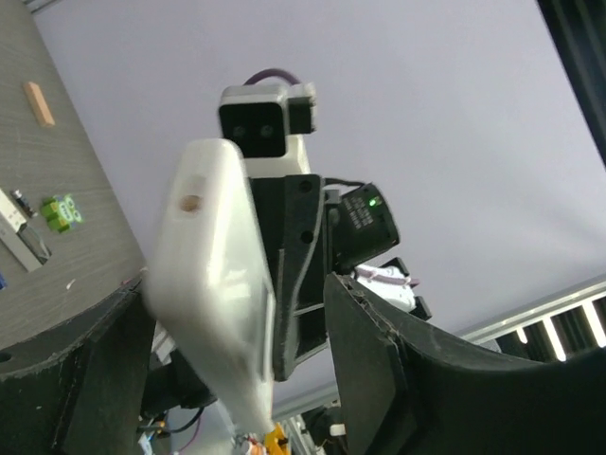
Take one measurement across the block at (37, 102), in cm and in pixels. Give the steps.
Physical span ~ 8.0 cm
Edge pixels: (29, 82), (48, 126)
Span in pixels = sqrt((48 - 29)**2 + (126 - 82)**2) = 48 px
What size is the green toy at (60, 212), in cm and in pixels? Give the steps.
Physical span ~ 5.3 cm
Edge pixels: (52, 196), (69, 229)
Span in pixels = sqrt((69 - 52)**2 + (229 - 196)**2) = 37 px
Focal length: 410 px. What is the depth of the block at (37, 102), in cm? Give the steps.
Distance = focal length * physical span / span in pixels = 410 * 8.0 / 48 = 68.3 cm
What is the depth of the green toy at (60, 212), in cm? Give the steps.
Distance = focal length * physical span / span in pixels = 410 * 5.3 / 37 = 58.7 cm
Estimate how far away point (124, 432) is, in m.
0.105
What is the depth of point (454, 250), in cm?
84.9
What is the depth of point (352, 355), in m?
0.111
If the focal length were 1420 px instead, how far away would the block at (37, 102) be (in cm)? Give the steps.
Distance = focal length * physical span / span in pixels = 1420 * 8.0 / 48 = 236.7 cm
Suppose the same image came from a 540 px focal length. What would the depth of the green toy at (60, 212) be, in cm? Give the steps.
Distance = focal length * physical span / span in pixels = 540 * 5.3 / 37 = 77.4 cm
